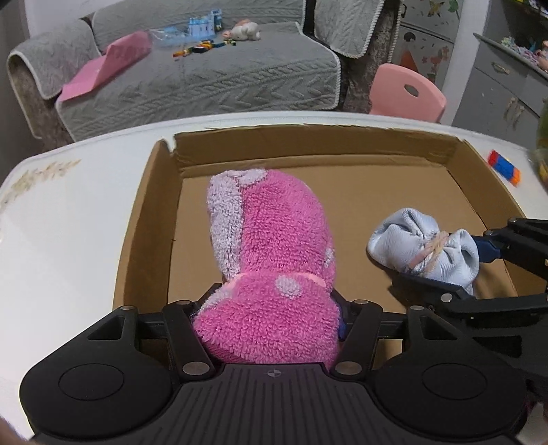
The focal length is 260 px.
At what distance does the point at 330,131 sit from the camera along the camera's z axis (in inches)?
9.83

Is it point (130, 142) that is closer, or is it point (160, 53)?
point (130, 142)

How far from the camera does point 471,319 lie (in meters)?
0.110

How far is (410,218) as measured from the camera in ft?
0.565

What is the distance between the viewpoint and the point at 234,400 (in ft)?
0.157

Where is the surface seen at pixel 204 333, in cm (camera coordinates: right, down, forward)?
(-2.5, 3.9, 8.4)

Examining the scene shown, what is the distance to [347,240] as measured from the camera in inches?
7.76

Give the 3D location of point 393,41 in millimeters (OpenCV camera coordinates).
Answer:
(456, -706, 740)

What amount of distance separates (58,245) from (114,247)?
0.077 m

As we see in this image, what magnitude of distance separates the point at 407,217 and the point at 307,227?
0.097m

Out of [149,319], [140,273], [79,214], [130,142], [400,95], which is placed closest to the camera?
[149,319]

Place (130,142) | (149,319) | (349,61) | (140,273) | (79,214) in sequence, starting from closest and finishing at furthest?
(149,319) → (140,273) → (79,214) → (130,142) → (349,61)

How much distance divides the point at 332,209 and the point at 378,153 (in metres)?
0.105

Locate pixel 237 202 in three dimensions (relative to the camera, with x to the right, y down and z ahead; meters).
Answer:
(-0.019, -0.010, 0.130)

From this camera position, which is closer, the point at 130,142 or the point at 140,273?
the point at 140,273

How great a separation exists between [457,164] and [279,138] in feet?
0.698

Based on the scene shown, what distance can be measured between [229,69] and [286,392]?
0.931 metres

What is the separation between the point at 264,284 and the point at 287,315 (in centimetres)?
1.7

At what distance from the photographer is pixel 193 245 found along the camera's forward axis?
193 millimetres

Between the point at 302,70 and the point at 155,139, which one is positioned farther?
the point at 302,70

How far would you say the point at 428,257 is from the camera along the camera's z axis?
14.8 centimetres

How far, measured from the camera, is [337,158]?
0.865ft

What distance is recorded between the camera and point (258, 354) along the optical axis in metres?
0.079
